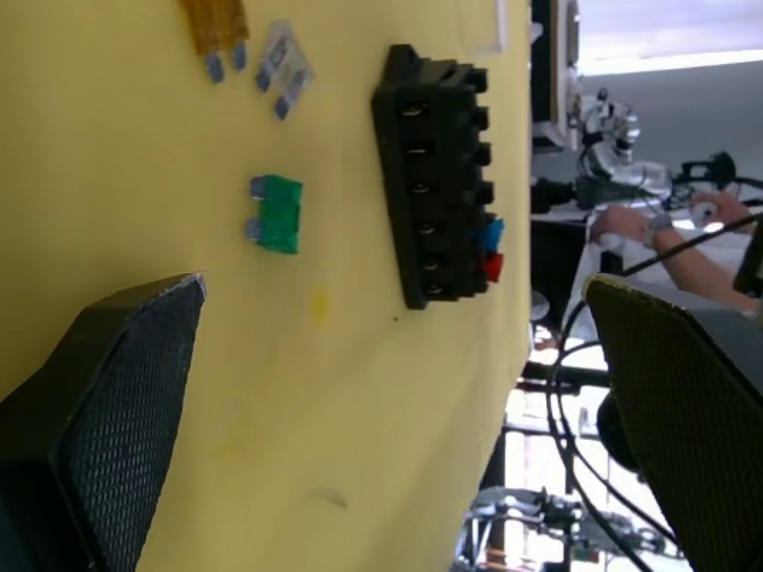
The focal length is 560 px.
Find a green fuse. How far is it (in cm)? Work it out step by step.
Pixel: (274, 231)
Endpoints: (270, 249), (276, 175)
Apparent size = √((276 − 270)² + (249 − 175)²) = 74 px
Actual size ≈ 1.8 cm
Distance from the camera = focal length × actual size / apparent size = 560 × 1.8 / 74 = 13.6 cm
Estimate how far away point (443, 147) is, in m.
0.20
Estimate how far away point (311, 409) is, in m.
0.15
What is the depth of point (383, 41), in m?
0.20
